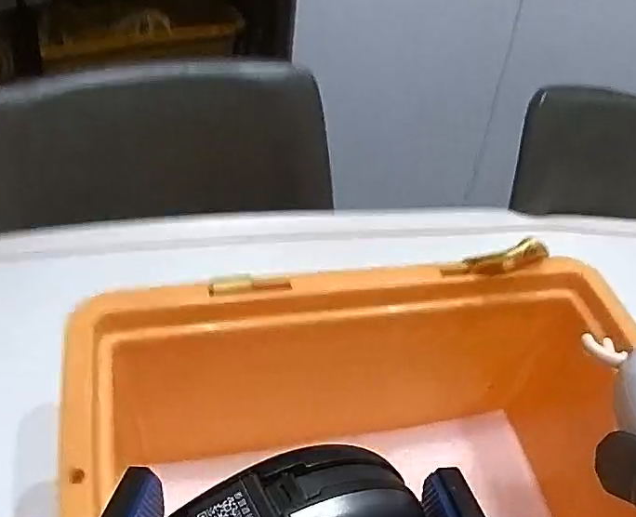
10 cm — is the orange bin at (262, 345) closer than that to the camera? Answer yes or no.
No.
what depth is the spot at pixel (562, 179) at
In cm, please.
62.2 cm.
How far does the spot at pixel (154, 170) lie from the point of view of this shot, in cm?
57.3 cm.
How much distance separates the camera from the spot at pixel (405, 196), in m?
1.100 m.
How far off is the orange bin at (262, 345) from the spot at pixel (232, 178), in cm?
34.6 cm.
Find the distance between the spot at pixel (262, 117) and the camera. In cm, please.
58.7 cm.
